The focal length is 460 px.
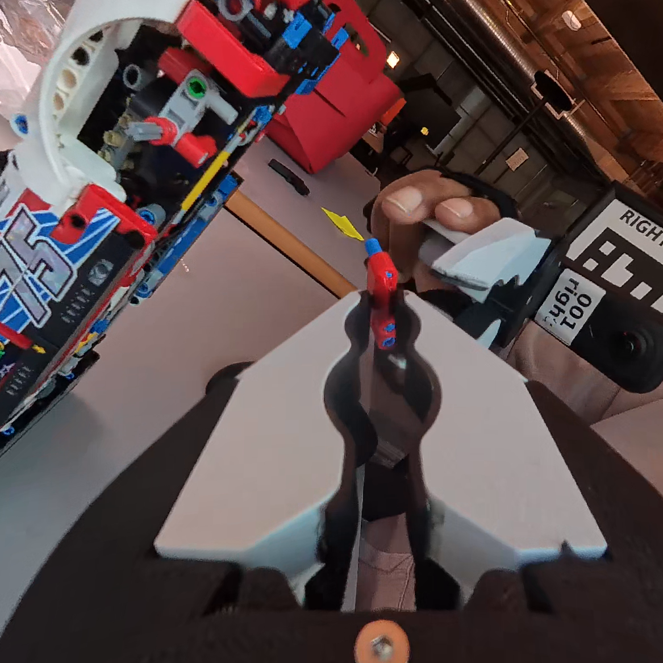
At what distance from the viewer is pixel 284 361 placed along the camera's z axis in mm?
102

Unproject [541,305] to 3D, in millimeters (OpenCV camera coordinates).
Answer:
(136, -16, 280)

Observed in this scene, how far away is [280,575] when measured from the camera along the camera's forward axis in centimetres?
6.1

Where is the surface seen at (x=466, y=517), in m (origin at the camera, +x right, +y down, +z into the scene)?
(0.020, 0.028, 0.066)

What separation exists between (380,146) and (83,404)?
277.3cm

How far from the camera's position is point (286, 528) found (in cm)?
6.7

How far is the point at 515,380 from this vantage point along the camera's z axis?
0.299ft

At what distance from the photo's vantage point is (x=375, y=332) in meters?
0.144

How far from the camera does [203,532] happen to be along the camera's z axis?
69mm

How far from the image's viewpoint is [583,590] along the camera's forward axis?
2.19 inches

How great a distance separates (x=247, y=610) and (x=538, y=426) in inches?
2.21

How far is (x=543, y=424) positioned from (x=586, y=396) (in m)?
0.369

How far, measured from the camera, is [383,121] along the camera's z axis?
3510 millimetres

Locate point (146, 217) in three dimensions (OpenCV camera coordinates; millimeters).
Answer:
(-64, -40, 172)

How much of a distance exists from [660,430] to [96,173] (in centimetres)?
40.1

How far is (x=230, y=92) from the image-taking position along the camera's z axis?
6.07 inches
